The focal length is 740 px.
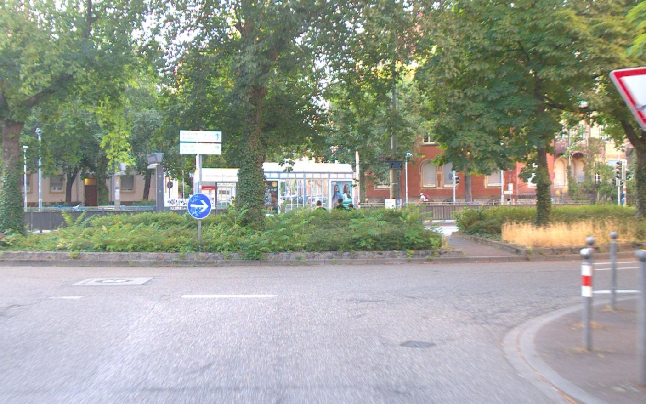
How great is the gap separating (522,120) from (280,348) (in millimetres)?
14204

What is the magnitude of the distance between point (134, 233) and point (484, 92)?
1005 cm

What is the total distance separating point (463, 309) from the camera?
10095 millimetres

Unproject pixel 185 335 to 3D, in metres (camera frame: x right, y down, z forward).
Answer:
(-1.50, 1.39, 8.06)

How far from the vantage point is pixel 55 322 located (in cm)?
892

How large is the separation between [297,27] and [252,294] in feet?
21.8

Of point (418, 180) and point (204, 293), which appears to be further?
point (418, 180)

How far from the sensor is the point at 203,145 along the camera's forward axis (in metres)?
17.9

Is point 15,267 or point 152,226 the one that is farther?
point 152,226

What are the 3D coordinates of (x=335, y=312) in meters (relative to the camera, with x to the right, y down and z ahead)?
(0.16, 1.38, 9.71)

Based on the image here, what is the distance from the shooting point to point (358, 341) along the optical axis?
7720 mm

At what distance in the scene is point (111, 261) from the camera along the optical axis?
1741 cm

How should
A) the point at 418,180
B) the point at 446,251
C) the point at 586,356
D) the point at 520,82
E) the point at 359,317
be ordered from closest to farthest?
the point at 586,356 < the point at 359,317 < the point at 446,251 < the point at 520,82 < the point at 418,180

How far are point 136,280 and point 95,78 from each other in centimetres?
1064

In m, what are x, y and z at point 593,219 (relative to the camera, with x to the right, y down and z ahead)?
(8.24, 0.50, 22.92)

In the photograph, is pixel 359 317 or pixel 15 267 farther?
pixel 15 267

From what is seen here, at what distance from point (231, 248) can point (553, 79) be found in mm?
9009

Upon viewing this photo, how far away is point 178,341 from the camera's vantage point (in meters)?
7.66

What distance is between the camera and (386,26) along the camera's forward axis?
18846 mm

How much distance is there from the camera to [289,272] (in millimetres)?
15034

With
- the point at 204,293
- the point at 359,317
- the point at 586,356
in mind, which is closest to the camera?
the point at 586,356

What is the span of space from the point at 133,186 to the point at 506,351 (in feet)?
222

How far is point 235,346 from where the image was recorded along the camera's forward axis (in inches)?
293
